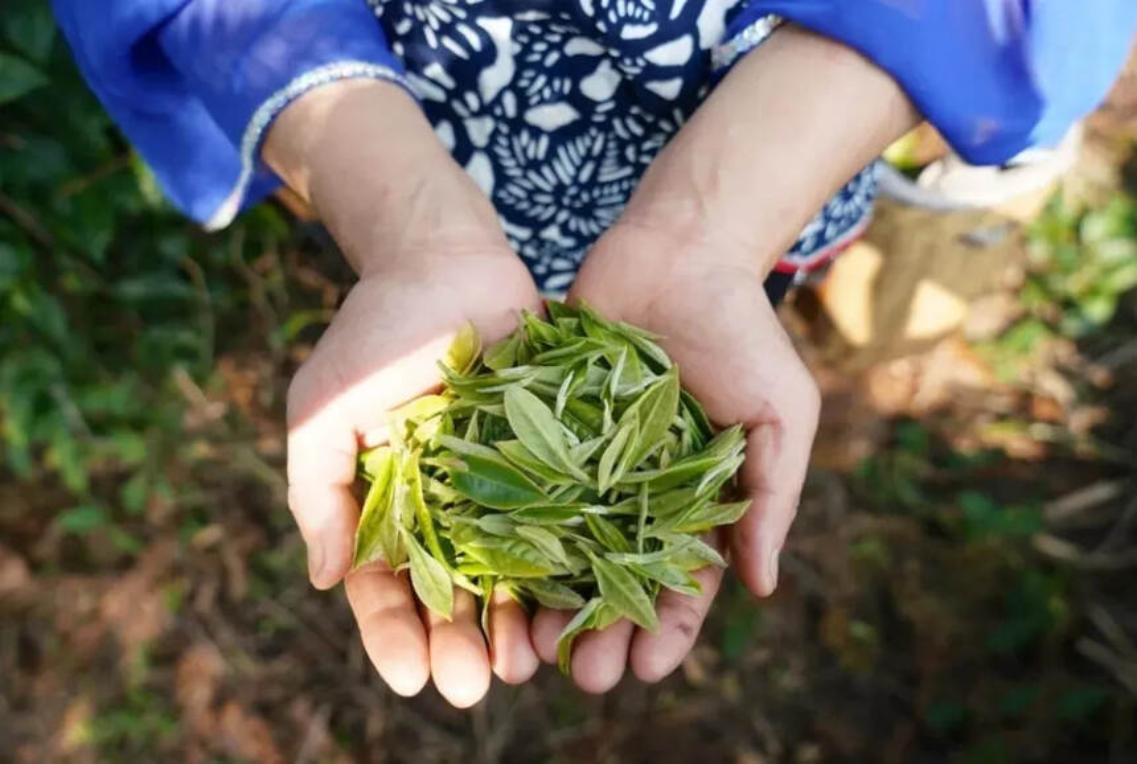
For the log: distance between the handful of green tea leaves seen at column 553, row 475 and the surface at column 828, row 33? (Unit: millimetres) Answer in a sentence. From the handful of green tea leaves seen at column 553, row 475 to the surface at column 828, row 33 it is 167 millimeters.
what's the real distance the surface at column 493, row 343 to the surface at column 353, row 171
(Unit: millimetres) Answer in a sentence. The direct distance between the surface at column 493, row 343 and the surface at column 353, row 171 works out to 76 millimeters.
Find out if the handful of green tea leaves is farther than 300 millimeters from the camera
Return a boolean. true
Estimate depth: the surface at column 762, row 419. (Unit: millimetres) Answer in a sentence. From the lens, the surface at column 762, row 419 is about 522 millimeters away.
Please tell me the depth of the surface at column 828, row 33 as seen from the camera. (Unit: millimetres) Answer in a sentence. The surface at column 828, row 33 is at a depth of 496 millimeters.
